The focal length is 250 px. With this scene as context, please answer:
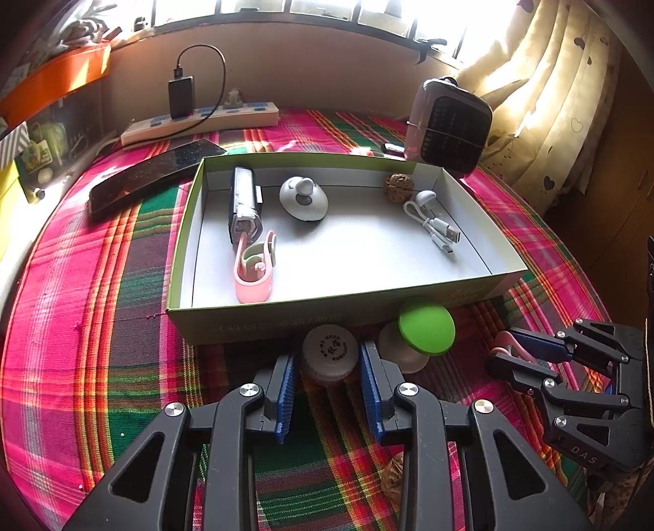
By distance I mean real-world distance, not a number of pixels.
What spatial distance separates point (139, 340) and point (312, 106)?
1.726ft

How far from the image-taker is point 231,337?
11.6 cm

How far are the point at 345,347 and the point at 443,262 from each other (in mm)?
123

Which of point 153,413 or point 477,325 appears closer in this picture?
point 153,413

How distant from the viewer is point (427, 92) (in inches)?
8.88

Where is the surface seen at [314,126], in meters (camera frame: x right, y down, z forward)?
(-0.021, -0.245, 0.354)

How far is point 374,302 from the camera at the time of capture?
0.388ft

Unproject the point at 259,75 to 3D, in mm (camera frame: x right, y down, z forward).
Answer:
(-132, -399, 364)

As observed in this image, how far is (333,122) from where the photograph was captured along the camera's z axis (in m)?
0.385

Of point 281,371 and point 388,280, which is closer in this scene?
point 281,371

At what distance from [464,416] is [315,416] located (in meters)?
0.070

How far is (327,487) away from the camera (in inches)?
3.38

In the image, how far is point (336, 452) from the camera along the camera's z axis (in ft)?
0.321

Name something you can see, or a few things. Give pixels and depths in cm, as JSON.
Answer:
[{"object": "small white round jar", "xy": [330, 347], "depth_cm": 11.1}, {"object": "green-topped white knob", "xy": [426, 325], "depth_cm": 11.4}, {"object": "green cardboard box", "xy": [262, 323], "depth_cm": 11.1}, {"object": "white round holder", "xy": [303, 198], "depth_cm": 17.7}, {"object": "grey torch", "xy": [244, 204], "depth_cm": 15.1}, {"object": "walnut", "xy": [399, 186], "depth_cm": 20.8}]

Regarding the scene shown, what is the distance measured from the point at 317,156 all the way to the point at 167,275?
5.94 inches

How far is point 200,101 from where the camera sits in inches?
14.37

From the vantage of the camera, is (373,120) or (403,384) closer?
(403,384)

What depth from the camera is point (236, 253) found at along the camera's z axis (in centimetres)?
15.7
